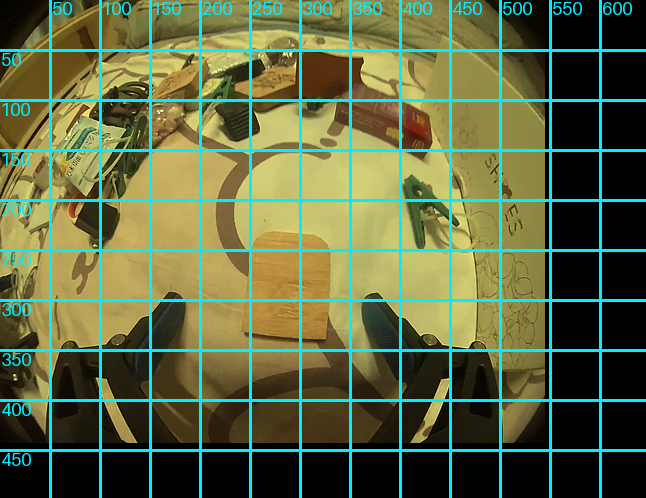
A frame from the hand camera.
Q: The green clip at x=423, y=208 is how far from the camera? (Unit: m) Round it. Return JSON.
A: {"answer_m": 0.11}
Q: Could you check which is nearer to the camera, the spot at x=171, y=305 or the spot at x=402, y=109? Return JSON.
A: {"answer": "spot at x=171, y=305"}
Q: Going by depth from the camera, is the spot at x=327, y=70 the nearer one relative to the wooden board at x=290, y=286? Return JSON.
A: {"answer": false}
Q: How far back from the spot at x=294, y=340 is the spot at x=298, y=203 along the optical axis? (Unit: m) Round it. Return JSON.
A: {"answer_m": 0.03}
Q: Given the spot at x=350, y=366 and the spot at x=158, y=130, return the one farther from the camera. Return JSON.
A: {"answer": "spot at x=158, y=130"}
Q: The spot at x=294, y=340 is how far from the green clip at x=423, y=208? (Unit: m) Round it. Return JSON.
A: {"answer_m": 0.11}
